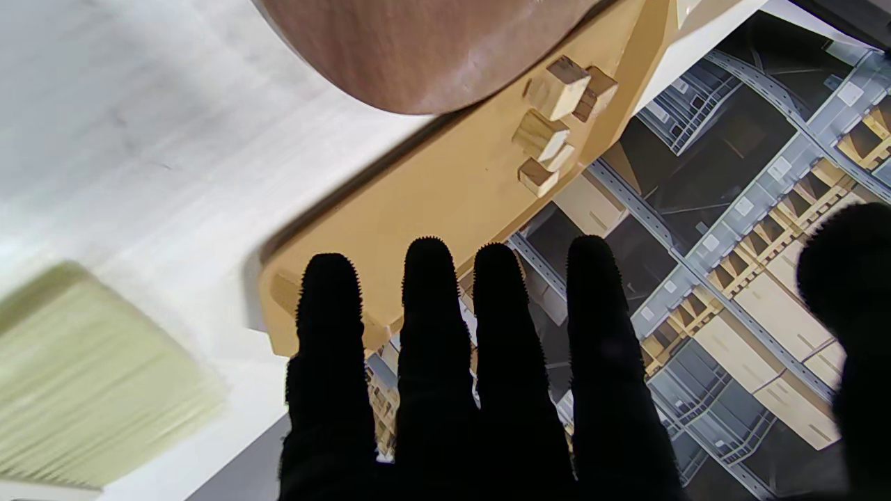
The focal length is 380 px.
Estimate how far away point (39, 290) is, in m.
0.12
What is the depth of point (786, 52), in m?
0.54
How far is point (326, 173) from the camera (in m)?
0.18
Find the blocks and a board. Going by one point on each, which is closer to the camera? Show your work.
Blocks: at (556, 91), depth ~ 23.2 cm
Board: at (431, 49), depth ~ 15.2 cm
Depths: 15.2 < 23.2
Closer to the camera: board
